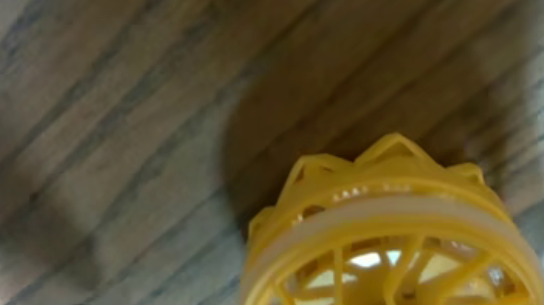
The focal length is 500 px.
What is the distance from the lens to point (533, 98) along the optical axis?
8.3cm

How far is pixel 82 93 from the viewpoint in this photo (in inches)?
3.44

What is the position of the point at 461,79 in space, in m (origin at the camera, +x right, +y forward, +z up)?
(0.032, 0.083, 0.012)

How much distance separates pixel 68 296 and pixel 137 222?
0.026 meters

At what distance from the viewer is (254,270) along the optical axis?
0.079m

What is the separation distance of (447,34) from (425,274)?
0.126 feet

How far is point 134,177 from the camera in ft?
0.312

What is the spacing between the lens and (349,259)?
7.3cm

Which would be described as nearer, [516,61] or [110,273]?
[516,61]

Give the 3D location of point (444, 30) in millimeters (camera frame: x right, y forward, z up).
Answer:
(28, 78, 20)

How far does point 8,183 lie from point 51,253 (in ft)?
0.055

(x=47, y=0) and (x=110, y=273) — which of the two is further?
(x=110, y=273)

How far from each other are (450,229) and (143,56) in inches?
2.16

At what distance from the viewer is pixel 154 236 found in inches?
4.01

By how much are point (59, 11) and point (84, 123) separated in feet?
0.062

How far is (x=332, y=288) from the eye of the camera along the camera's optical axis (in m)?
0.075

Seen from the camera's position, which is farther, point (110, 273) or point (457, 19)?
point (110, 273)

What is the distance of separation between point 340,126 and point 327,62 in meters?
0.012

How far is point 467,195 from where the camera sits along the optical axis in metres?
0.076

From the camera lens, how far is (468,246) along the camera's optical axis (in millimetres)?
72

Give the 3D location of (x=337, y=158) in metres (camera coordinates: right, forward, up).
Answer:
(0.012, 0.088, -0.001)
